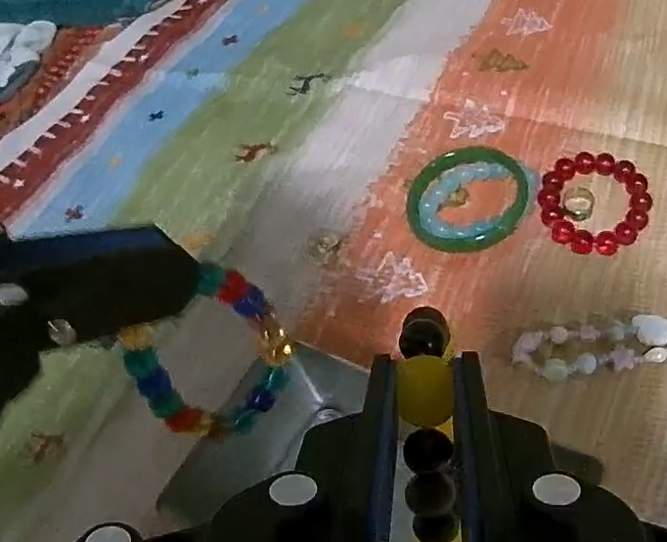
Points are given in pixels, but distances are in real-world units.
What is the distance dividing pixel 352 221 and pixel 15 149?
0.382 metres

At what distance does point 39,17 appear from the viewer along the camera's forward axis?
26.95 inches

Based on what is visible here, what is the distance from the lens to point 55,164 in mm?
501

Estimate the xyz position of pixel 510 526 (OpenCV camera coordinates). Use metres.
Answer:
(0.023, 0.035, 0.075)

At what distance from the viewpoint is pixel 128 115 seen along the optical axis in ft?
1.696

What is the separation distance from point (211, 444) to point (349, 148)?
0.240 m

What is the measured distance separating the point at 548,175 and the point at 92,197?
0.345 meters

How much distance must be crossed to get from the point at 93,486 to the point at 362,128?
0.291 meters

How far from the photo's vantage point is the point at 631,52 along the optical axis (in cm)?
39.7

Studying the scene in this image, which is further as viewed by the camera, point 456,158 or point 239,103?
point 239,103

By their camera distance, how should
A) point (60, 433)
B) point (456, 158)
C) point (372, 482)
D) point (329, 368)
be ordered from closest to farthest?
point (372, 482)
point (329, 368)
point (60, 433)
point (456, 158)

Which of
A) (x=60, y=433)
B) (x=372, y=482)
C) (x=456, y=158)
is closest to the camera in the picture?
(x=372, y=482)

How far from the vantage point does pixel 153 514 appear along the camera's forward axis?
0.913 ft

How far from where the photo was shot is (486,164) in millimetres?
365

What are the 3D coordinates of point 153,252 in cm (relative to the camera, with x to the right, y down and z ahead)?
(-4.2, -0.4, 13.6)

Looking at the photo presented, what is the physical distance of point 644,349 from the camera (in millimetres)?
263

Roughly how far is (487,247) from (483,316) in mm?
45

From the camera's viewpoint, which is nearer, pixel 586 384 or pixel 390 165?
pixel 586 384

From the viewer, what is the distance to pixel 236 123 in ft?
1.508

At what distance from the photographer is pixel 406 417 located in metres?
0.115

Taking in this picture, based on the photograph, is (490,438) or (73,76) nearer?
(490,438)

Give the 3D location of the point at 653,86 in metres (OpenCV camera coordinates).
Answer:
(0.224, -0.131, 0.368)

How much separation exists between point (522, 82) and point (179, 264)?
1.121ft
